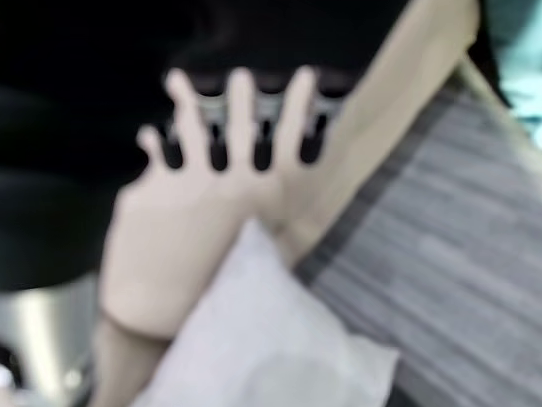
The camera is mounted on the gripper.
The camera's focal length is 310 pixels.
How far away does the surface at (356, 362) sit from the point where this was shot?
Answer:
Approximately 44.0 centimetres.
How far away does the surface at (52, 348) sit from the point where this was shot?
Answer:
Approximately 9.2 centimetres.
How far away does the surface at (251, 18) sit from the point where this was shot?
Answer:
Approximately 6.4 centimetres.
